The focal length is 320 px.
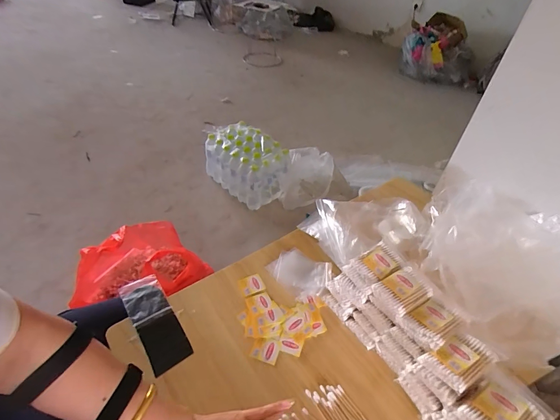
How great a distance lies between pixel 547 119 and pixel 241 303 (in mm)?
692

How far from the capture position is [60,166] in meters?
1.68

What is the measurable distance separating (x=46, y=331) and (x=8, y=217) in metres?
1.42

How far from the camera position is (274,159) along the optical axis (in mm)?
1483

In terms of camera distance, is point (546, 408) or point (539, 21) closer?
point (546, 408)

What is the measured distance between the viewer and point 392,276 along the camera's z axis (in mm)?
496

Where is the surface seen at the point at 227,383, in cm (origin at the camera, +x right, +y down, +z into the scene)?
(-8.0, 26.2, 48.7)

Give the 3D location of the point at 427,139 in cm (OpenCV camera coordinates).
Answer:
(101.9, -49.1, 224.0)

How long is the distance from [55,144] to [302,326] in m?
1.88

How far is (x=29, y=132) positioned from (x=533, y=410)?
7.775 ft

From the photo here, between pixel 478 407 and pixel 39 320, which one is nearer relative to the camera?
pixel 39 320

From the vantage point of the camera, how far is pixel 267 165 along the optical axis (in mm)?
1439

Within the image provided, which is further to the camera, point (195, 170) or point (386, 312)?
point (195, 170)

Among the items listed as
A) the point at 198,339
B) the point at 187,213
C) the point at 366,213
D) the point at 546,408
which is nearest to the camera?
the point at 546,408

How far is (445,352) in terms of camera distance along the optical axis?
0.41 m

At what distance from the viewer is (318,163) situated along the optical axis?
1559mm

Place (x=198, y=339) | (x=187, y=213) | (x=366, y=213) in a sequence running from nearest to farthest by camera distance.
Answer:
(x=198, y=339) → (x=366, y=213) → (x=187, y=213)

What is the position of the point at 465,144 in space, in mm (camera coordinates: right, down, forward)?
(423, -149, 738)

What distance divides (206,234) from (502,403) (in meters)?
1.20

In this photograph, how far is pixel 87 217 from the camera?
143.3cm

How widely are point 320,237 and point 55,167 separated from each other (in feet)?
5.29

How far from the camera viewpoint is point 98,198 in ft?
4.94

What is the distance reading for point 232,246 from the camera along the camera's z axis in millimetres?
1361
